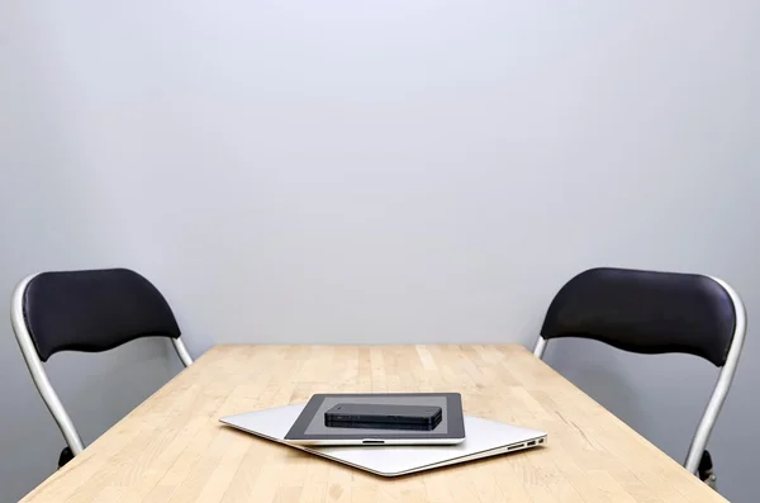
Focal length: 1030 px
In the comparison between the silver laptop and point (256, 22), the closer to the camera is the silver laptop.
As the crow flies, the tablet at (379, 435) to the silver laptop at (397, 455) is 0.04 m.
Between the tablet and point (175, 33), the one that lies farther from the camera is point (175, 33).
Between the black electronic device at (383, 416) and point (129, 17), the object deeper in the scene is point (129, 17).
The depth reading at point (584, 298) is 1.66 m.
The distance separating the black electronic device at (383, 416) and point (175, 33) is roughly 0.86 m.
